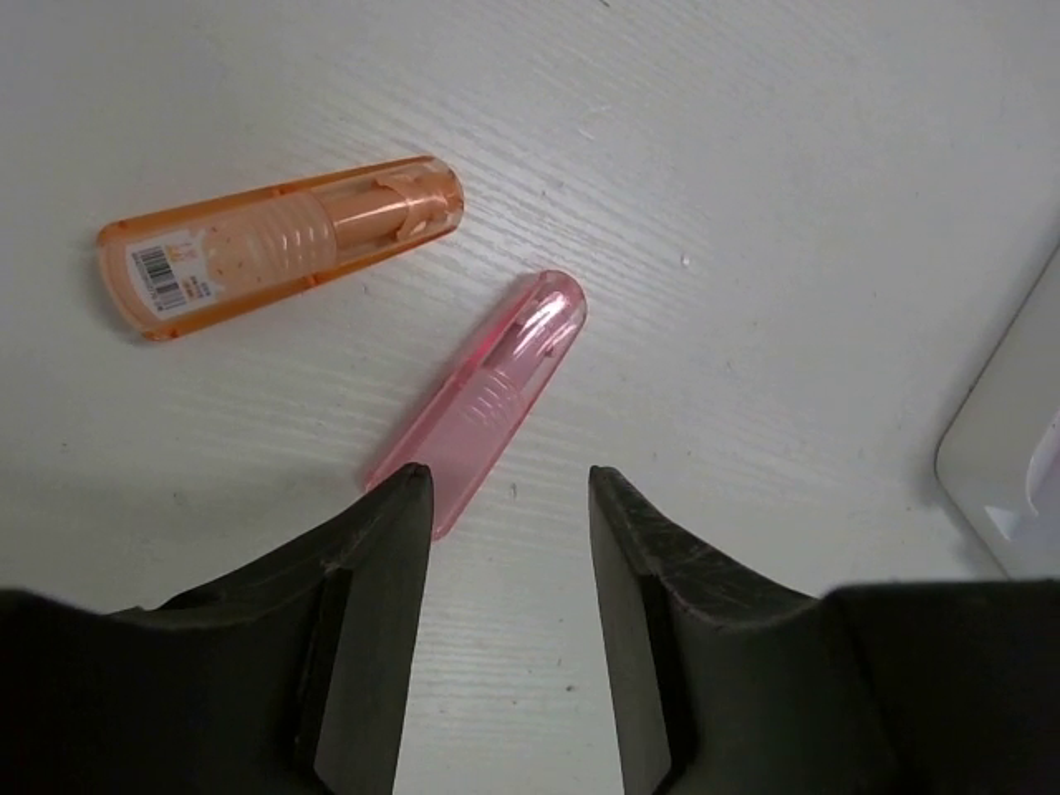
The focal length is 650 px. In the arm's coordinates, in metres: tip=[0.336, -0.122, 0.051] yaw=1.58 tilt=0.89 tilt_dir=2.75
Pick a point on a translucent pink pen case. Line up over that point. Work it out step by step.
Translucent pink pen case: pixel (466, 426)
Going straight down, the gripper lands at: (457, 455)
Offset right in the image ≈ 0.002 m
Offset up in the image ≈ 0.008 m
Image right, in the arm's axes = (cos(yaw), sin(yaw)) = (cos(1.58), sin(1.58)) = (-0.009, 1.000)
Image up, in the arm's axes = (-sin(yaw), cos(yaw)) = (-1.000, -0.009)
Move = offset right × image right + offset up × image up = 0.002 × (-0.009, 1.000) + 0.008 × (-1.000, -0.009) = (-0.008, 0.002) m
Target = tip + move = (0.336, -0.122) + (-0.008, 0.002) = (0.328, -0.120) m
Length of the move = √((-0.008)² + 0.002²) = 0.008 m
Lined up before the move (within 0.02 m)? 0.008 < 0.02, so yes
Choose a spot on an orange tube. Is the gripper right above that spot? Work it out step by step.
Orange tube: pixel (186, 269)
Going straight down, the gripper lands at: (457, 455)
Offset right in the image ≈ -0.065 m
Offset up in the image ≈ 0.048 m
Image right, in the arm's axes = (cos(yaw), sin(yaw)) = (cos(1.58), sin(1.58)) = (-0.009, 1.000)
Image up, in the arm's axes = (-sin(yaw), cos(yaw)) = (-1.000, -0.009)
Move = offset right × image right + offset up × image up = -0.065 × (-0.009, 1.000) + 0.048 × (-1.000, -0.009) = (-0.047, -0.065) m
Target = tip + move = (0.336, -0.122) + (-0.047, -0.065) = (0.289, -0.187) m
Length of the move = √((-0.047)² + (-0.065)²) = 0.080 m
Lined up (within 0.02 m)? 0.080 ≥ 0.02, so no
